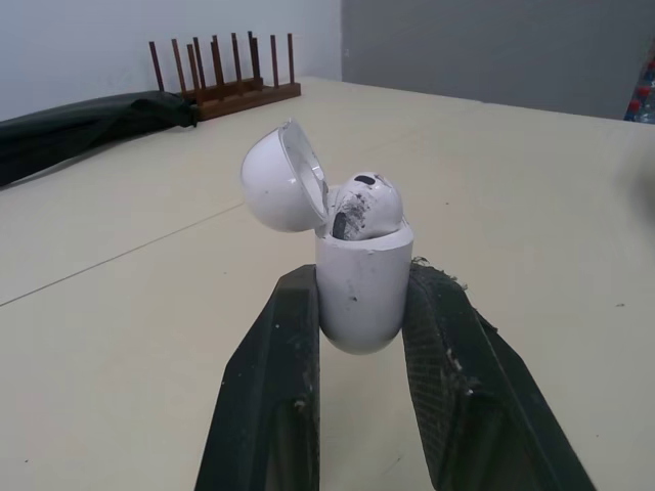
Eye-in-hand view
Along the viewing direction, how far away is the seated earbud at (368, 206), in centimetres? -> I'd estimate 7.9 cm.
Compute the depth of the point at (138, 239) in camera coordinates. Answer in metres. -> Looks like 0.290 m.
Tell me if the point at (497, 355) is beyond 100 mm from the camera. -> nope
